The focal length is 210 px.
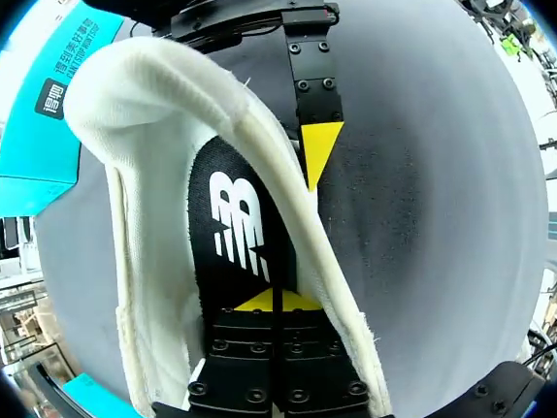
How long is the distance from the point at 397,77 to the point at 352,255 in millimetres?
151

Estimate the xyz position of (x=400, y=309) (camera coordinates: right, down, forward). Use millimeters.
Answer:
(93, 77, 122)

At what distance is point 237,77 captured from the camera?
14.0 centimetres

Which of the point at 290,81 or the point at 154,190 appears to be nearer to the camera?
the point at 154,190

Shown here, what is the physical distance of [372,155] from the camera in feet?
0.417

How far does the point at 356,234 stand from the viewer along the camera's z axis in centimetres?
12.8

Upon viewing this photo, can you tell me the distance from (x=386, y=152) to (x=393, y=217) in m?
0.046

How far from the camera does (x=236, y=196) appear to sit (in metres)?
0.101

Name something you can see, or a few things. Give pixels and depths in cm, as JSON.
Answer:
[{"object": "insole", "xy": [237, 224], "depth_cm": 10.2}]

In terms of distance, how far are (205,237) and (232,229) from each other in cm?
1.6

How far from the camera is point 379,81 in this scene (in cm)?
12.6

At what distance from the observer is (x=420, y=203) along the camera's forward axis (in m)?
0.122

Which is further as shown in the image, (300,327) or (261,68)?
(261,68)

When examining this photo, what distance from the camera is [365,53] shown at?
0.127 m

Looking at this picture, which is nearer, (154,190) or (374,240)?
(154,190)

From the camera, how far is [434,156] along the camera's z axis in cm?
12.1

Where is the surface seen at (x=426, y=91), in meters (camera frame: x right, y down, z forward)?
(0.128, -0.102, 0.121)

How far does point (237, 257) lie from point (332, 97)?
0.092m
